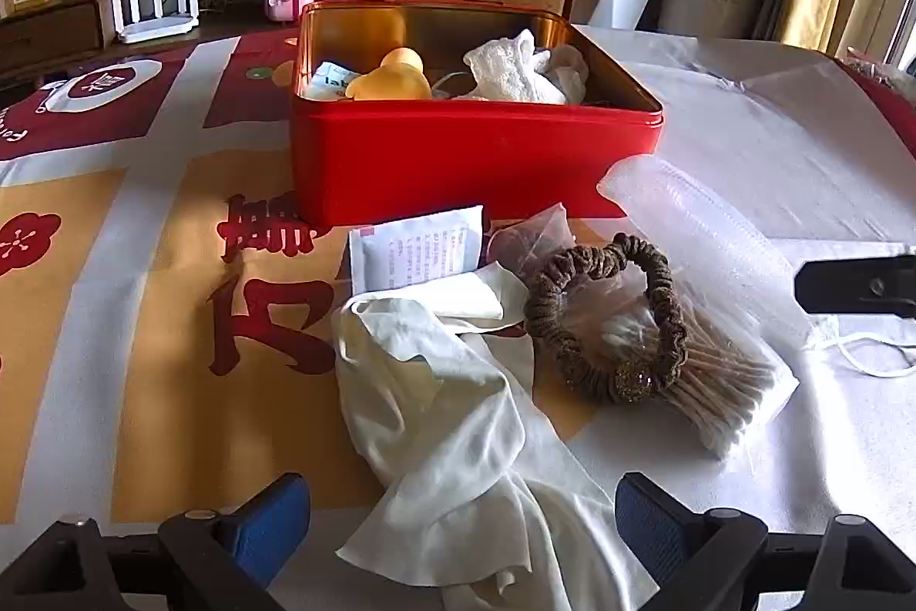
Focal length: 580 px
Reading the scene left to right like a line of text, which comes first, the brown scrunchie or the white paper packet @ <420, 249>? the white paper packet
If this image were projected onto a thin screen and watched from in front of the screen, would the white paper packet @ <420, 249> appear to the left or right of the brown scrunchie? left
Scanning this photo from top to bottom, which of the white paper packet @ <420, 249> or the brown scrunchie do you reach last? the brown scrunchie
